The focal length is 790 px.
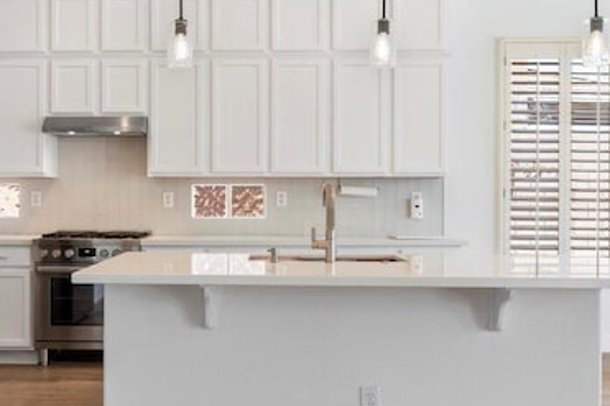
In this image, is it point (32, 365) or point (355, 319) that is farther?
point (32, 365)

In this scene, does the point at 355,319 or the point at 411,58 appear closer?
the point at 355,319

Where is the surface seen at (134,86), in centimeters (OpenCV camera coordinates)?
(-120, -82, 546)

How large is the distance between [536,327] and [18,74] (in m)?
3.89

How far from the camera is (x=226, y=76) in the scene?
18.0 feet

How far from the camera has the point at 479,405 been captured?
129 inches

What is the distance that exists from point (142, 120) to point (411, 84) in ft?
6.17

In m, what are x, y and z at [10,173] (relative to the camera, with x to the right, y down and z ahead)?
(-2.07, -0.21, 5.43)

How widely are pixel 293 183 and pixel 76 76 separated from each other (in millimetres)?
1737

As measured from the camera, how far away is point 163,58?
550 cm

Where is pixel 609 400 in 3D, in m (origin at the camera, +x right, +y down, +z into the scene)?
(1.71, 1.11, 4.64)

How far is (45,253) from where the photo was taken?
5.25m

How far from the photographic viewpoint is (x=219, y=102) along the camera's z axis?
549 centimetres

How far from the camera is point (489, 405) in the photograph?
10.8 ft

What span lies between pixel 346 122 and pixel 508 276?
281 cm

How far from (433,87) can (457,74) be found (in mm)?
496

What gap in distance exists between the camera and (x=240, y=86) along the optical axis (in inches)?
217

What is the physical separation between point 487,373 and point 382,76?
276 centimetres

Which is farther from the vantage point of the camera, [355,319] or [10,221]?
[10,221]

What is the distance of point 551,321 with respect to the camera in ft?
10.8

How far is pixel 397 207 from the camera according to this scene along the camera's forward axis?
5914mm
